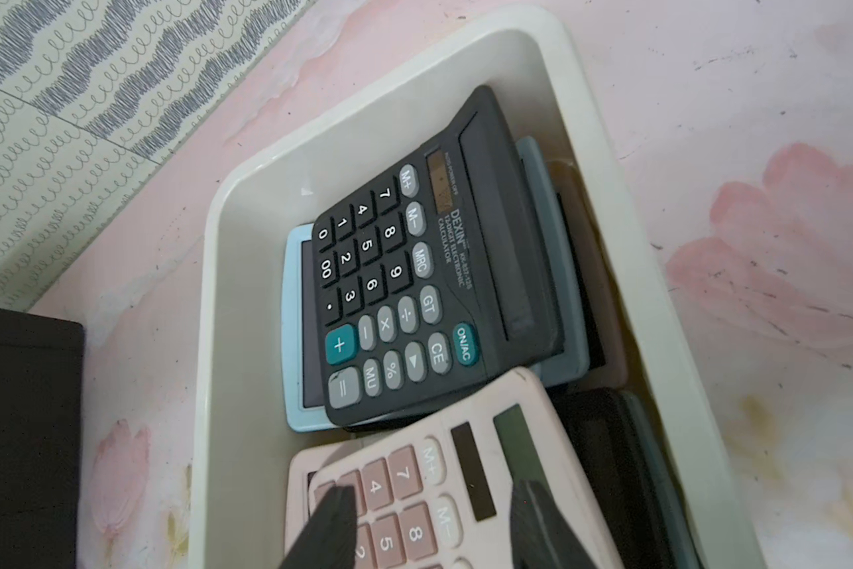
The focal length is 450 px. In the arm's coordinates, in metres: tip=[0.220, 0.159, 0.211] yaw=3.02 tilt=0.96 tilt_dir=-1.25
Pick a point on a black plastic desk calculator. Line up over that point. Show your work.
Black plastic desk calculator: at (422, 269)
Spot straight below the gripper: (578, 474)
Gap right in the picture ≈ -0.053 m
Gap up in the picture ≈ 0.083 m
Picture right, in the arm's axes = (cos(yaw), sin(yaw)) = (cos(3.02), sin(3.02)) = (-0.993, 0.121)
Picture up, in the arm's axes = (-sin(yaw), cos(yaw)) = (-0.121, -0.993)
Move = gap right × picture right + gap up × picture up = -0.053 × (-0.993, 0.121) + 0.083 × (-0.121, -0.993) = (0.043, -0.089) m
New position = tip + move = (0.220, 0.159) + (0.043, -0.089) = (0.263, 0.070) m
Length of the move = √(0.043² + (-0.089)²) = 0.099 m
Lined up before the move (within 0.02 m)? 0.099 ≥ 0.02, so no
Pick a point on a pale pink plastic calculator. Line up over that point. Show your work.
Pale pink plastic calculator: at (419, 544)
Spot straight below the gripper: (578, 474)
Gap right in the picture ≈ -0.060 m
Gap up in the picture ≈ -0.026 m
Picture right, in the arm's axes = (cos(yaw), sin(yaw)) = (cos(3.02), sin(3.02)) = (-0.993, 0.121)
Picture up, in the arm's axes = (-sin(yaw), cos(yaw)) = (-0.121, -0.993)
Move = gap right × picture right + gap up × picture up = -0.060 × (-0.993, 0.121) + (-0.026) × (-0.121, -0.993) = (0.063, 0.019) m
New position = tip + move = (0.220, 0.159) + (0.063, 0.019) = (0.283, 0.178) m
Length of the move = √(0.063² + 0.019²) = 0.066 m
Lined up before the move (within 0.02 m)? 0.066 ≥ 0.02, so no
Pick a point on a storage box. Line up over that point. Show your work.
Storage box: at (240, 415)
Spot straight below the gripper: (578, 474)
Gap right in the picture ≈ -0.154 m
Gap up in the picture ≈ 0.023 m
Picture right, in the arm's axes = (cos(yaw), sin(yaw)) = (cos(3.02), sin(3.02)) = (-0.993, 0.121)
Picture up, in the arm's axes = (-sin(yaw), cos(yaw)) = (-0.121, -0.993)
Move = gap right × picture right + gap up × picture up = -0.154 × (-0.993, 0.121) + 0.023 × (-0.121, -0.993) = (0.150, -0.041) m
New position = tip + move = (0.220, 0.159) + (0.150, -0.041) = (0.370, 0.118) m
Length of the move = √(0.150² + (-0.041)²) = 0.156 m
Lined up before the move (within 0.02 m)? 0.156 ≥ 0.02, so no
